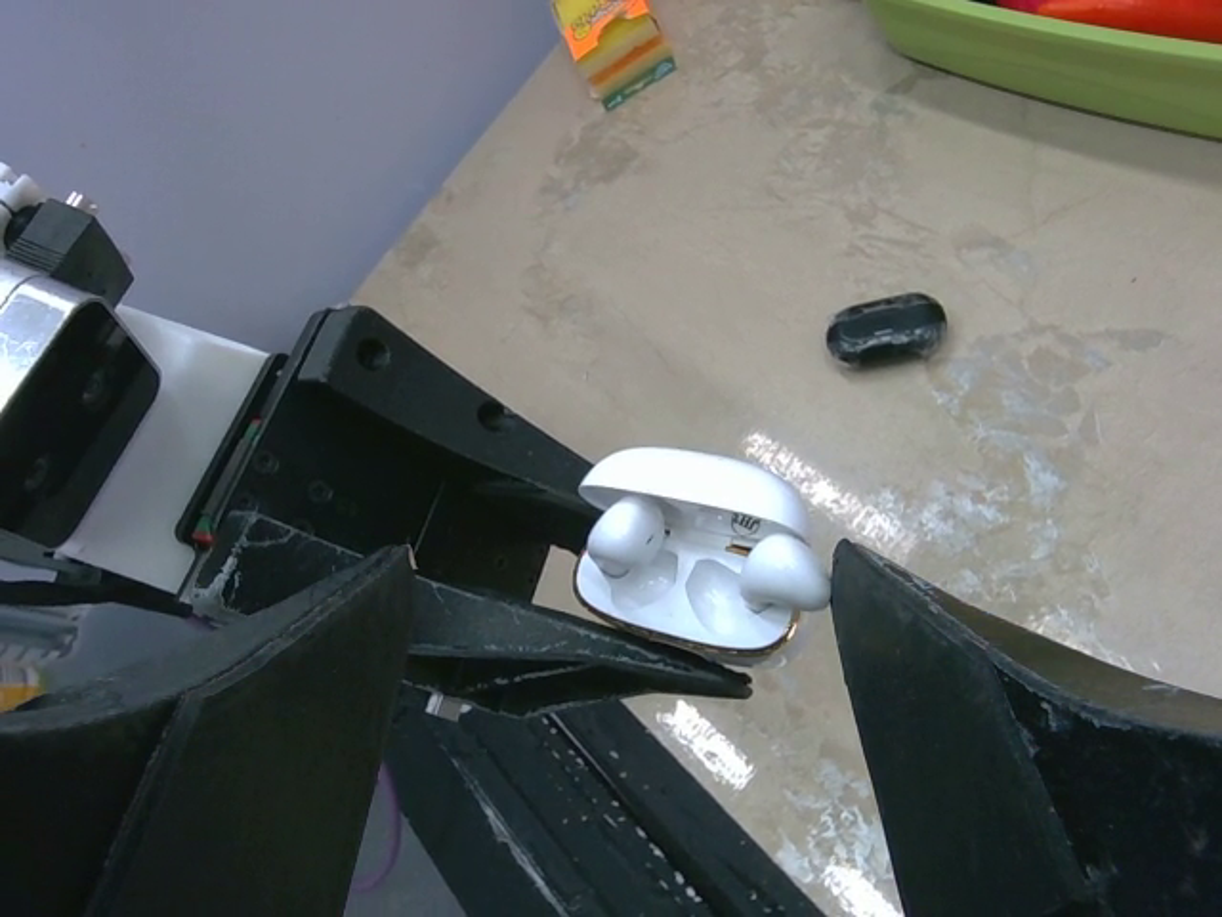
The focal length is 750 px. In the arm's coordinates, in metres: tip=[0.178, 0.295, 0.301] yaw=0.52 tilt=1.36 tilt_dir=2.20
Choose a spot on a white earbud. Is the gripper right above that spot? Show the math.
White earbud: pixel (783, 572)
Spot straight below the gripper: (659, 587)
Offset right in the picture ≈ 0.029 m
Offset up in the picture ≈ -0.003 m
Picture right, in the arm's axes = (cos(yaw), sin(yaw)) = (cos(0.52), sin(0.52)) = (0.868, 0.497)
Picture up, in the arm's axes = (-sin(yaw), cos(yaw)) = (-0.497, 0.868)
Move = offset right × picture right + offset up × picture up = 0.029 × (0.868, 0.497) + (-0.003) × (-0.497, 0.868) = (0.027, 0.012) m
Target = tip + move = (0.178, 0.295) + (0.027, 0.012) = (0.205, 0.307) m
Distance to move = √(0.027² + 0.012²) = 0.030 m
Lined up (within 0.02 m)? 0.030 ≥ 0.02, so no
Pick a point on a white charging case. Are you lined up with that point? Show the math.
White charging case: pixel (722, 505)
Spot straight below the gripper: (659, 587)
Offset right in the picture ≈ 0.020 m
Offset up in the picture ≈ 0.011 m
Picture right, in the arm's axes = (cos(yaw), sin(yaw)) = (cos(0.52), sin(0.52)) = (0.868, 0.497)
Picture up, in the arm's axes = (-sin(yaw), cos(yaw)) = (-0.497, 0.868)
Move = offset right × picture right + offset up × picture up = 0.020 × (0.868, 0.497) + 0.011 × (-0.497, 0.868) = (0.012, 0.019) m
Target = tip + move = (0.178, 0.295) + (0.012, 0.019) = (0.190, 0.314) m
Distance to move = √(0.012² + 0.019²) = 0.022 m
Lined up (within 0.02 m)? 0.022 ≥ 0.02, so no
